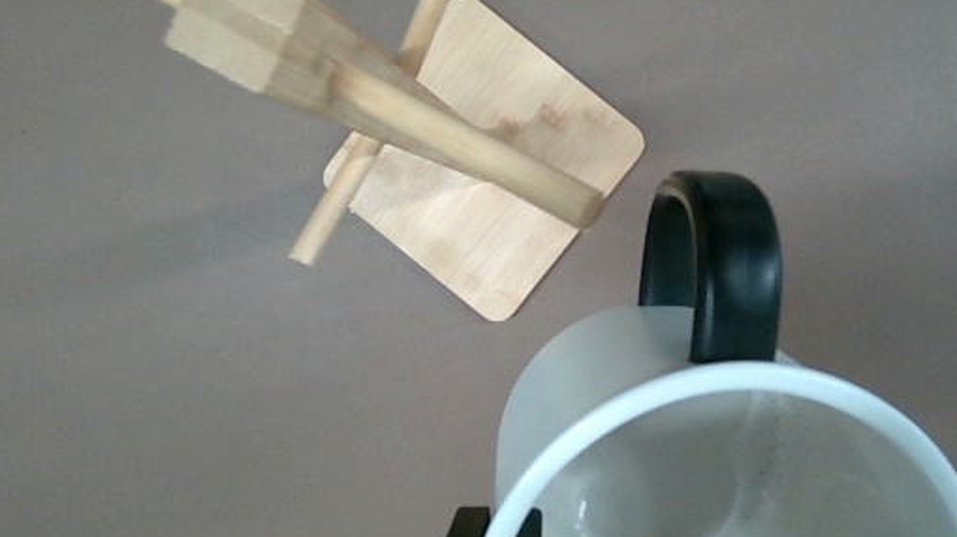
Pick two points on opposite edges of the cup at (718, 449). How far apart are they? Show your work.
Actual span ≈ 8.7 cm
Opposite edges: (499, 437), (948, 463)
Span in the image = √((948 − 499)² + (463 − 437)²) = 450 px
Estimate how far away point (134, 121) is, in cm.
50.6
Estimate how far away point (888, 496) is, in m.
0.156
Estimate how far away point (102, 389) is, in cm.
52.6
